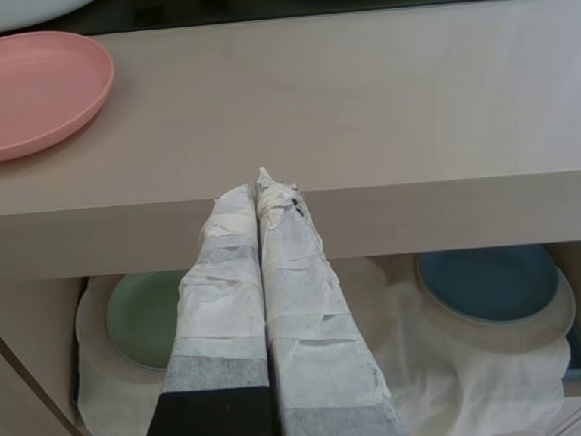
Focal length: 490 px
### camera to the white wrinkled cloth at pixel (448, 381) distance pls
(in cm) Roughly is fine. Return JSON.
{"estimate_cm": 73}

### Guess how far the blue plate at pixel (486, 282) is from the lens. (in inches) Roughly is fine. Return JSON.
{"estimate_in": 31}

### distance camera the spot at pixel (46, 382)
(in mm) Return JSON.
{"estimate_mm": 586}

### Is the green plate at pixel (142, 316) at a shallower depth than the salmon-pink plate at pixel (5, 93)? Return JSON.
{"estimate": false}

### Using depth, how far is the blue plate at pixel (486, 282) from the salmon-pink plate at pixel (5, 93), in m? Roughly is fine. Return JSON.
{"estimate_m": 0.70}

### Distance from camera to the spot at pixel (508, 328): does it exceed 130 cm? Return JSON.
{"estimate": false}

